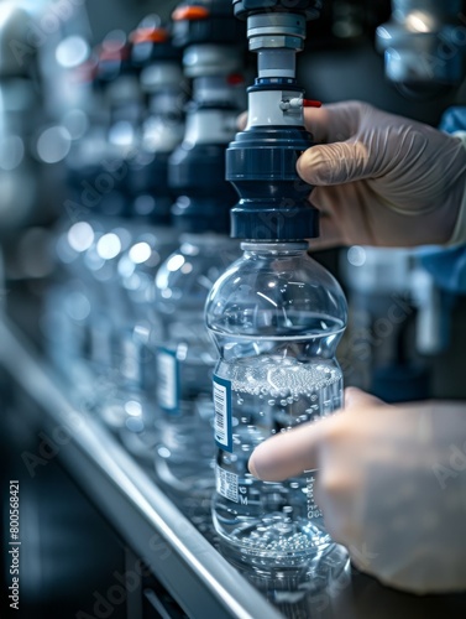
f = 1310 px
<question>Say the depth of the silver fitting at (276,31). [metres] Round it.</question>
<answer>0.68 m</answer>
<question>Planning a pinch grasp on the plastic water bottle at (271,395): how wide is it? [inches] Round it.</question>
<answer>3 in</answer>
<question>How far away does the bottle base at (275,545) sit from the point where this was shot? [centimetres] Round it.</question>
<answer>68 cm</answer>
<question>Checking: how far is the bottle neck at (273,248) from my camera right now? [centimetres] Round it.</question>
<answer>72 cm</answer>
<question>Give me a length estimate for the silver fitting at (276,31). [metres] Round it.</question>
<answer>0.03 m</answer>
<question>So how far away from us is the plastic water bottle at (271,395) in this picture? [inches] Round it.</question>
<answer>28 in</answer>
